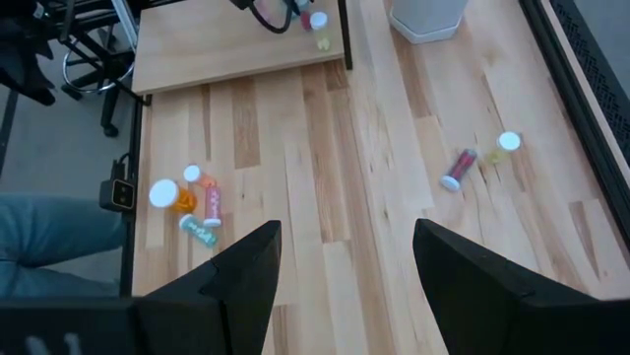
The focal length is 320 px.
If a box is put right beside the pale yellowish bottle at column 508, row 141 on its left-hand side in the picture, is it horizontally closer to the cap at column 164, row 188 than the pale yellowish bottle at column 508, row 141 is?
yes

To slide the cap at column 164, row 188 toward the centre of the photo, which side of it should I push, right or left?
left

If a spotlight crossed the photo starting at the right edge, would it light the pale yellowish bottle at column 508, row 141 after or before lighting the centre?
before

